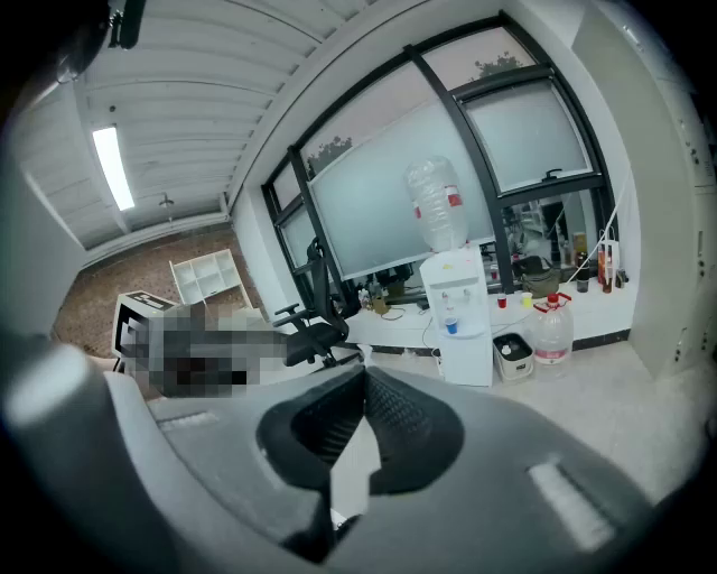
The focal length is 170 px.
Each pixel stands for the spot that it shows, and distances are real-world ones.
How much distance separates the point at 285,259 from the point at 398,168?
2.041 meters

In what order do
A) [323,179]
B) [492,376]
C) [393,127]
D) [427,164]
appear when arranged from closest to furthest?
[427,164], [492,376], [393,127], [323,179]

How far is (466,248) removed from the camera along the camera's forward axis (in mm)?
766

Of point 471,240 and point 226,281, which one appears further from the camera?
point 226,281

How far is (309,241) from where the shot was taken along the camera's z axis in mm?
2192

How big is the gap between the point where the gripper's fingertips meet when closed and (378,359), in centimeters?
165.0

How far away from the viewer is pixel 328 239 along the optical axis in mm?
1990

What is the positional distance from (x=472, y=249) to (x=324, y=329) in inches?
47.58

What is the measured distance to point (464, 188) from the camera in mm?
1058

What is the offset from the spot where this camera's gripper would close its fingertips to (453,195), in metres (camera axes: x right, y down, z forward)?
(0.435, -0.465, 0.580)

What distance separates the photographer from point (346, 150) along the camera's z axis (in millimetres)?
1470

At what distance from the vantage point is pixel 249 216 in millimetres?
2320

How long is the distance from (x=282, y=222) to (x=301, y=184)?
0.751 m

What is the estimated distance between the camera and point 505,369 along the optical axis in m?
0.742

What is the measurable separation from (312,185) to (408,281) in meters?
1.663

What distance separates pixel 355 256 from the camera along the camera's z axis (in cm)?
186.3

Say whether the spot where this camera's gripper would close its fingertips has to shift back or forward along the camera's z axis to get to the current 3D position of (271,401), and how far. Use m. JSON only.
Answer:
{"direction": "back", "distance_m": 0.053}

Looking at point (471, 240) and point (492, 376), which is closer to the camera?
point (492, 376)

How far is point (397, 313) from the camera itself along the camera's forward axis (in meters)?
1.522

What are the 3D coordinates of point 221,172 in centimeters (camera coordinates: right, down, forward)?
(-210.6, -167.3, 182.8)

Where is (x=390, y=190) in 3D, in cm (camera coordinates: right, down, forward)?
(25.4, -83.1, 138.2)

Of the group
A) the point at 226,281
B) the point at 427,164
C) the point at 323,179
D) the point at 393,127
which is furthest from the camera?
the point at 226,281

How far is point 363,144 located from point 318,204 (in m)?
0.864

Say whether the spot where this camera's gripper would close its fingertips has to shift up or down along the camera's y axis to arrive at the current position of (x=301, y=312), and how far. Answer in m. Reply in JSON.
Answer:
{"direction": "down", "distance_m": 0.138}

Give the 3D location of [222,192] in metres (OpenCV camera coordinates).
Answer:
(-2.501, -1.640, 2.313)

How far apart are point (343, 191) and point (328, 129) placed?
0.784 m

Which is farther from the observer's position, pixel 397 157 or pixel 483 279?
pixel 397 157
